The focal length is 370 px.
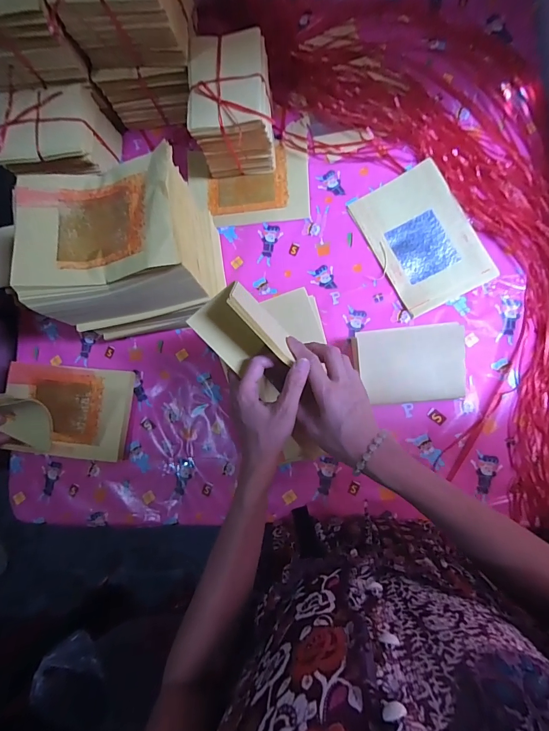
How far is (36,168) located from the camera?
2.145 ft

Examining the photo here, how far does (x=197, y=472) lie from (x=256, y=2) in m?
0.88

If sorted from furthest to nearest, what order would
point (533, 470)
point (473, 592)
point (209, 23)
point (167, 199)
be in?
point (209, 23), point (533, 470), point (167, 199), point (473, 592)

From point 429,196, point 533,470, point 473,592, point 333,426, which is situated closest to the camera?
point 473,592

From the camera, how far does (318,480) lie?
61.9cm

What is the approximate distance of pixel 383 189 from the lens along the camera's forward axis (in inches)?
26.23

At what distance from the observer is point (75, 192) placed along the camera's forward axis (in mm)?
505

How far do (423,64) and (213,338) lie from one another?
2.104ft

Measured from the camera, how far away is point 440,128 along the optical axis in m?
0.65

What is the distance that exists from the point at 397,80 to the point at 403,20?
12.9cm

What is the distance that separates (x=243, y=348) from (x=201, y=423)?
26.0 centimetres

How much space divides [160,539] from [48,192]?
1.41 metres

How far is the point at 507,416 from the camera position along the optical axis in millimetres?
597

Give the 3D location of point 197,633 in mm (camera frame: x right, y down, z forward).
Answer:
(-72, 252, 348)

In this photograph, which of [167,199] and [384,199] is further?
[384,199]

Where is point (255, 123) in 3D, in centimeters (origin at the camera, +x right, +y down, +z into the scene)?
(-2.9, -37.8, 58.0)

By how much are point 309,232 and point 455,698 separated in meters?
0.64

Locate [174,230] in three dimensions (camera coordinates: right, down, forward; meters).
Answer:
(-0.121, -0.164, 0.450)

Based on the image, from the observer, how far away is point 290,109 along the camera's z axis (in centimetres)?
70.6

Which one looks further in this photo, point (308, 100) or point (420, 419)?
point (308, 100)

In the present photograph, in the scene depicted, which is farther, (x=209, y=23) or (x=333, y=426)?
(x=209, y=23)

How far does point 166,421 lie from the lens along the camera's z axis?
2.176 feet

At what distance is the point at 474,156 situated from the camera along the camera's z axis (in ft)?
2.09
